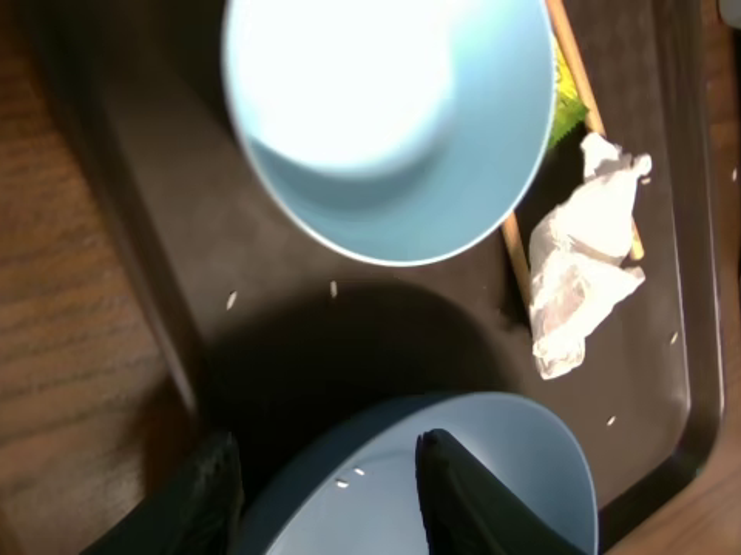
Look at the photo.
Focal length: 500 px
the light-blue cup @ (392,131) L-R distance from jaws:
right by 27 mm
remaining TCP advance to the light-blue cup @ (392,131):
142 mm
Vertical direction from the tool axis to the light-blue cup @ (392,131) in wrist view:
up
